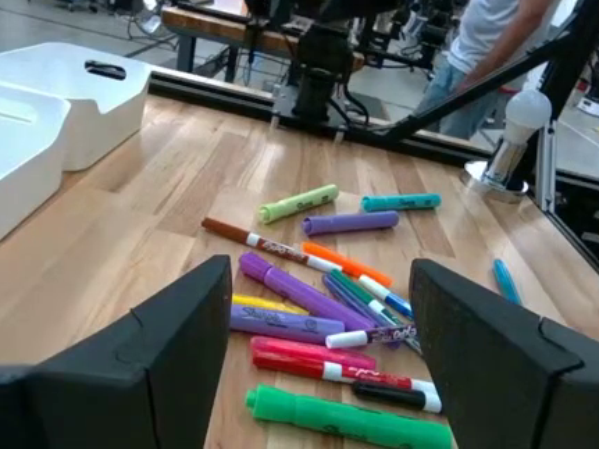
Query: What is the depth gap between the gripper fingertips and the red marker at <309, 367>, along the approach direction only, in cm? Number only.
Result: 13.9
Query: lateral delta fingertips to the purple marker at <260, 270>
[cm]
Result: left: 3.4
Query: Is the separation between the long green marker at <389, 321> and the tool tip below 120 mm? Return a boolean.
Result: false
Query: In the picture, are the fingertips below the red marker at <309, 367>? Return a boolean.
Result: false
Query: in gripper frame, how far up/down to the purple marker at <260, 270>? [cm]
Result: down: 12.2
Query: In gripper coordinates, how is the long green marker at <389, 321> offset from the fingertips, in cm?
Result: right: 6.8, down: 15.2, forward: 20.3
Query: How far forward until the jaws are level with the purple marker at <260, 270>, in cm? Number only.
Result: 23.0
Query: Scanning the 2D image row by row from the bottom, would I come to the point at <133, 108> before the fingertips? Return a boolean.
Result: false
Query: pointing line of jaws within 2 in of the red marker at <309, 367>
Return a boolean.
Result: false
